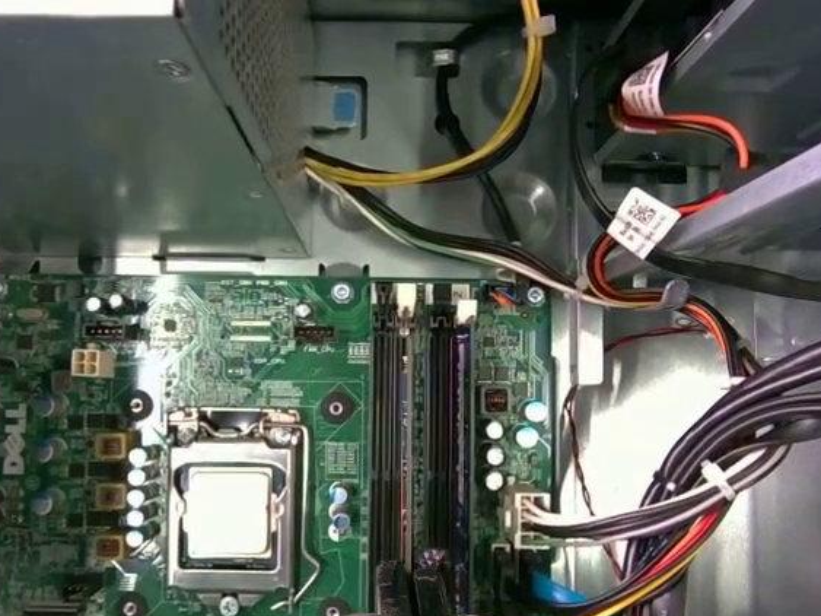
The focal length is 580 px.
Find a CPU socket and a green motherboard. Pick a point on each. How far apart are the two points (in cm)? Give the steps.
CPU socket: at (238, 460), depth ≈ 21.1 cm
Green motherboard: at (169, 466), depth ≈ 21.2 cm
Offset in the image plane ≈ 2.5 cm
Depth offset = 21.2 - 21.1 = 0.1 cm
Distance = sqrt(offset in the image plane^2 + depth offset^2) = sqrt(2.5^2 + 0.1^2) = 2.5 cm
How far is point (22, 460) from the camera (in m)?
0.216
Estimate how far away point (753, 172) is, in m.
0.141
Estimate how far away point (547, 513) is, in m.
0.186
